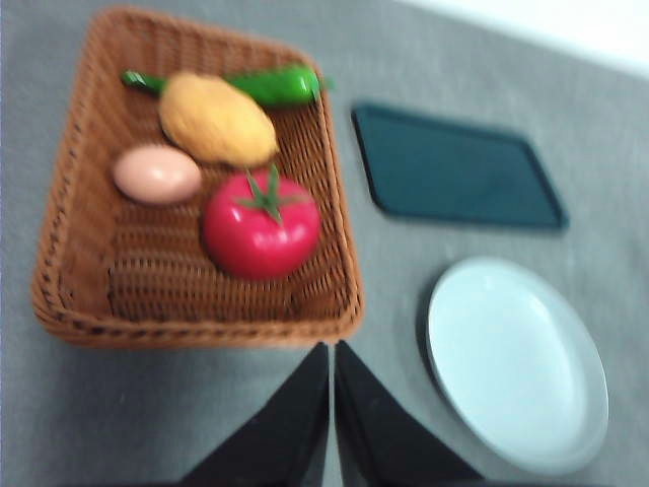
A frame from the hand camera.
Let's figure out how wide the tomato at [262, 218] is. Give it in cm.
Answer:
8.1 cm
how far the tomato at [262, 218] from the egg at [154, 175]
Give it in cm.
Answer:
8.9 cm
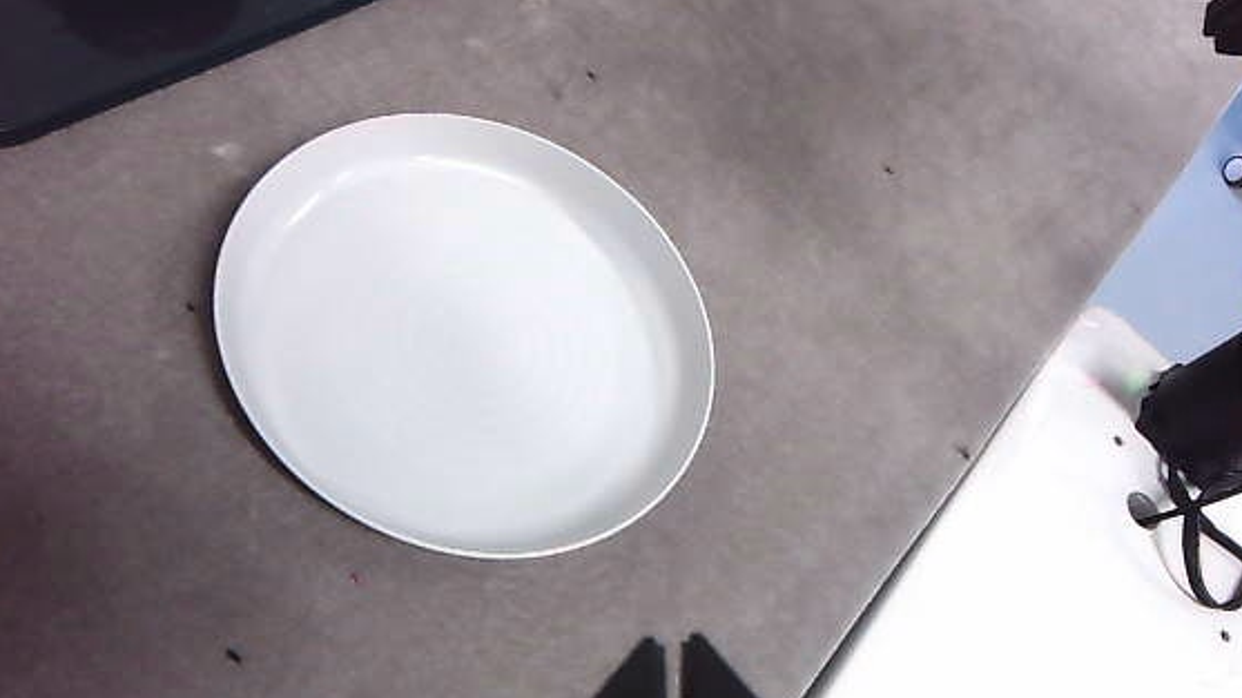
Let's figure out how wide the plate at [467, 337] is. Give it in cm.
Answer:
18.7 cm
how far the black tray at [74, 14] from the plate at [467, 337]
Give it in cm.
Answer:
18.6 cm
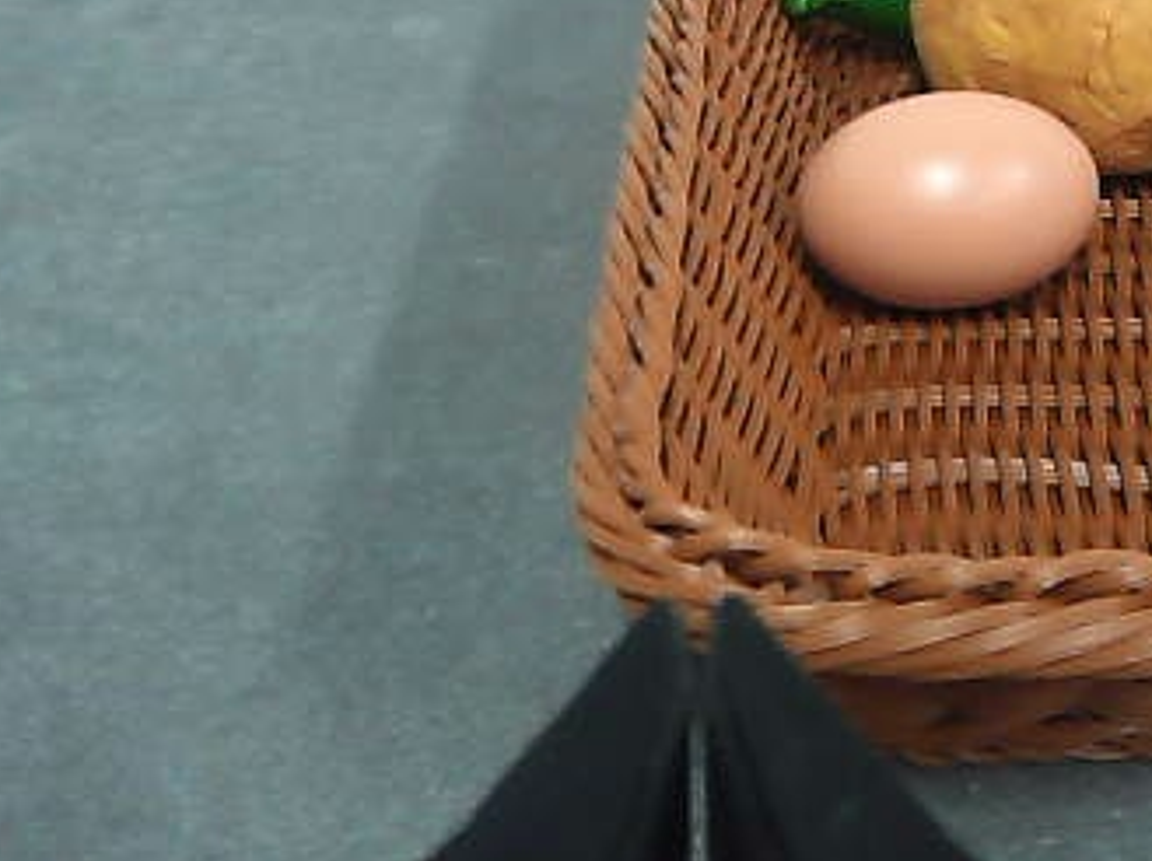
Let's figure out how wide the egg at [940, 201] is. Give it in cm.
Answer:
5.8 cm
